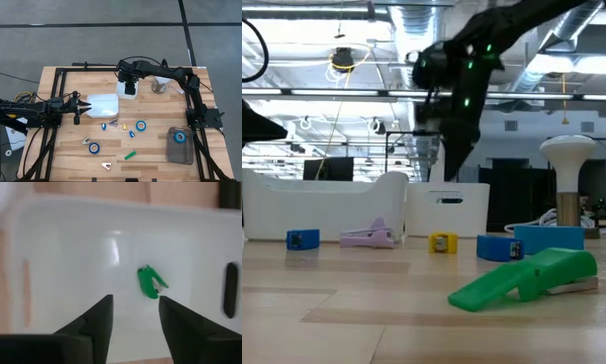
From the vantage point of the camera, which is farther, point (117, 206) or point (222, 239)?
point (117, 206)

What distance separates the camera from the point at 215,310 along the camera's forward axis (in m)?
0.183

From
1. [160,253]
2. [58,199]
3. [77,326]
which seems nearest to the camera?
[77,326]

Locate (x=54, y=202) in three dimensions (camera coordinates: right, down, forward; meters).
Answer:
(-0.075, -0.079, 0.185)

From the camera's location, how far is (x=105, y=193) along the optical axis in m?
0.196

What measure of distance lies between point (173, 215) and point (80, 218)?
117 millimetres

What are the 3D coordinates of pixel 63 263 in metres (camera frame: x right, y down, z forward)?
(-0.066, -0.011, 0.190)

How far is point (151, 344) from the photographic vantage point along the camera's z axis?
21.7 cm

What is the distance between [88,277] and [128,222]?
0.270 feet

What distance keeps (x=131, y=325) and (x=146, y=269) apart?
76 mm

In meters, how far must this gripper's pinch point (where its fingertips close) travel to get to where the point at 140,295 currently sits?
0.102

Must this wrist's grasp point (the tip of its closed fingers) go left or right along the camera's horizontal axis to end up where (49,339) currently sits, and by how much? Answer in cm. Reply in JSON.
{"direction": "left", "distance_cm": 2.7}

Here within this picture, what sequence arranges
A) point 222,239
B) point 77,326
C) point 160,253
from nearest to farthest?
1. point 77,326
2. point 222,239
3. point 160,253

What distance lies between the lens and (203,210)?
0.727 ft

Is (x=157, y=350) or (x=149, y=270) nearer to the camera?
(x=149, y=270)

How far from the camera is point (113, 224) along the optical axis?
19.7cm

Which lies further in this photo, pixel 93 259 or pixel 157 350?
pixel 157 350

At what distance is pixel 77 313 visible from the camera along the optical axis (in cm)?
19.8

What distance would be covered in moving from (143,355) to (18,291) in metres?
0.174

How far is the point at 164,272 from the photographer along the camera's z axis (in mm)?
213

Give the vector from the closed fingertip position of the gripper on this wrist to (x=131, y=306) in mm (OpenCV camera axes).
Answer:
(3, 24, 101)

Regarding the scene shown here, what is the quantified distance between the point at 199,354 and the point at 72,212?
18.4 centimetres

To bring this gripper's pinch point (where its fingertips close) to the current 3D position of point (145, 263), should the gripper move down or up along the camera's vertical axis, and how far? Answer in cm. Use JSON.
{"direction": "up", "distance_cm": 3.2}

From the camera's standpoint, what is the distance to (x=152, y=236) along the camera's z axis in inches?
8.09

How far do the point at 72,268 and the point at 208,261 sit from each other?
0.159 meters

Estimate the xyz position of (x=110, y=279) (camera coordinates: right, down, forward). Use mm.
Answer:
(-13, 8, 201)

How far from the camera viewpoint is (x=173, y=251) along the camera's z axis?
0.696ft
